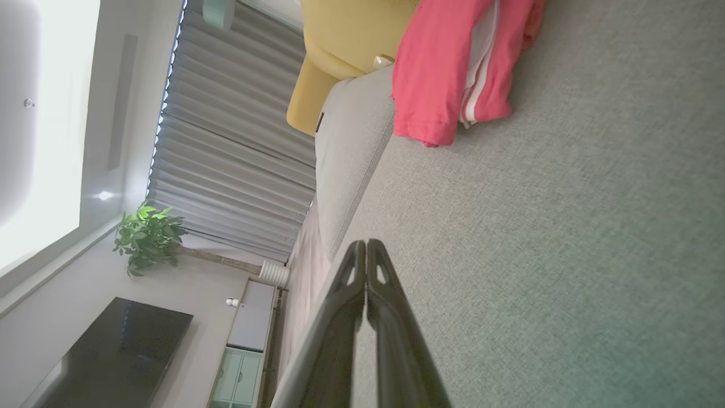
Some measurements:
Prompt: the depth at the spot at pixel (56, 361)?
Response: around 1.99m

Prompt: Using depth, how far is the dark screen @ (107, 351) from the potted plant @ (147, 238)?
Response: around 1.28m

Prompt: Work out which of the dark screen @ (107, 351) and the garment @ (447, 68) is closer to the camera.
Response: the garment

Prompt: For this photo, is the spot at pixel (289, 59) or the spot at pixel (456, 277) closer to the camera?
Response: the spot at pixel (456, 277)

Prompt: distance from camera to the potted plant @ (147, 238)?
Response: around 3.01m

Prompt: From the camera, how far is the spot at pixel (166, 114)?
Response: around 3.36m

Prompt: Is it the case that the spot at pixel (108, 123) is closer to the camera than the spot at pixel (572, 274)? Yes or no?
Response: no

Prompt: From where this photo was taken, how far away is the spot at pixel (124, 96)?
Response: around 3.00m

